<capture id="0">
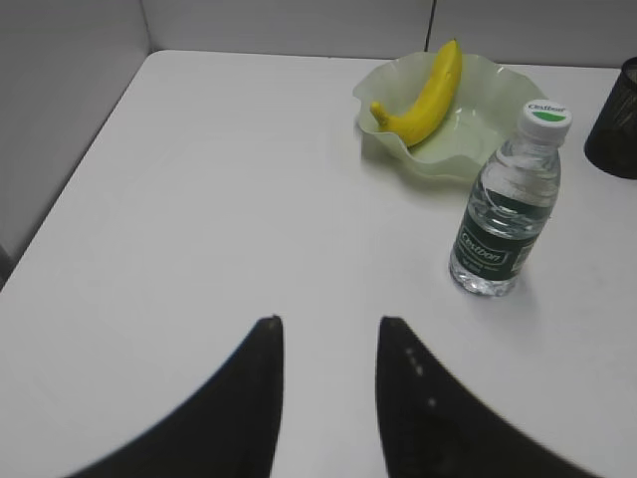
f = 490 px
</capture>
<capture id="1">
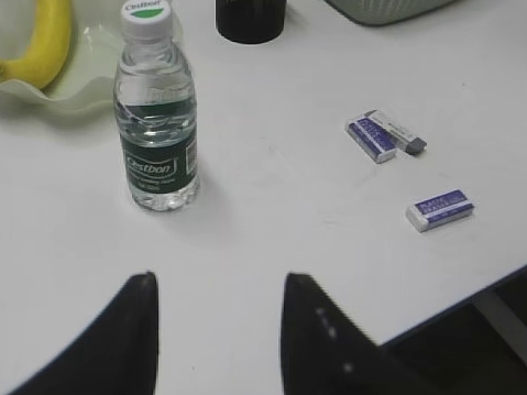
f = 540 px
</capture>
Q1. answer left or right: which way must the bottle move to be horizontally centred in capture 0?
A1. left

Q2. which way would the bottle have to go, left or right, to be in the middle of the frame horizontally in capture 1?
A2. right

